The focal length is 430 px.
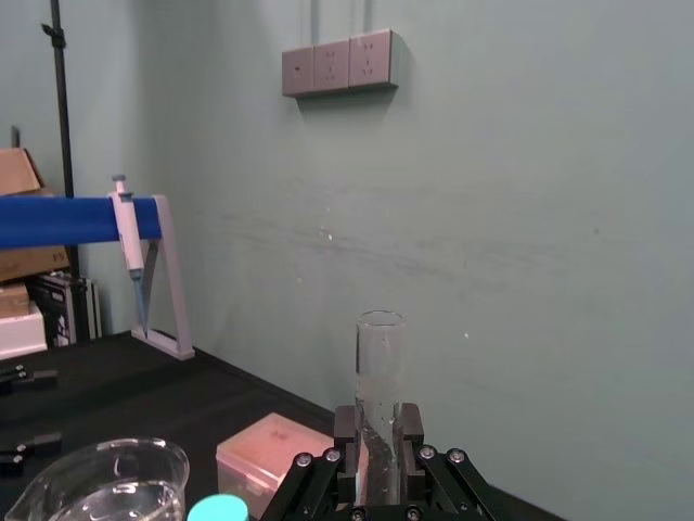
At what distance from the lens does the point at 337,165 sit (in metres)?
0.882

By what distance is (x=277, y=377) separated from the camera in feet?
3.594

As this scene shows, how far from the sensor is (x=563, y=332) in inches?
26.10

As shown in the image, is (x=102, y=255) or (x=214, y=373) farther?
(x=102, y=255)

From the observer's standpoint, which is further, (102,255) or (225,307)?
(102,255)

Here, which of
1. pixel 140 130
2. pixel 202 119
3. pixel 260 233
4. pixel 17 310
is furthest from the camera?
pixel 17 310

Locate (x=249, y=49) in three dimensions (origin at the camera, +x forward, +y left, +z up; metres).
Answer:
(0.989, 0.236, 0.508)

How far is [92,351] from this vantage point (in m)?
0.749

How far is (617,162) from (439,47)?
34.2 centimetres

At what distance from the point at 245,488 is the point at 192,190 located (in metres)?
0.969

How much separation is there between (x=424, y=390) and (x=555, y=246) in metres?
0.367

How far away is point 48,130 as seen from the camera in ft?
5.826

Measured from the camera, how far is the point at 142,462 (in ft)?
1.013

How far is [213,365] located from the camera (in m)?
0.720

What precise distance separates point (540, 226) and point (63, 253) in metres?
1.725

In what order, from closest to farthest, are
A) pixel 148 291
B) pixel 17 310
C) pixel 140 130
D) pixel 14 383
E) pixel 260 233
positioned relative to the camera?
pixel 14 383
pixel 148 291
pixel 260 233
pixel 140 130
pixel 17 310

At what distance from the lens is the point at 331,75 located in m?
0.819

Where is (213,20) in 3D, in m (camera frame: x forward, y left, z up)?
(1.053, 0.344, 0.615)

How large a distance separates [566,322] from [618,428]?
6.71 inches

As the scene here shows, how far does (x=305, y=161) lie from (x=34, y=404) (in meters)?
0.643

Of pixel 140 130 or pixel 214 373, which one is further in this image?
pixel 140 130

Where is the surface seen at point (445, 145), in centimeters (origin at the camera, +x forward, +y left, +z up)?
(73.8, -16.2, 21.0)

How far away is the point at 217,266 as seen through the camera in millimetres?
1178
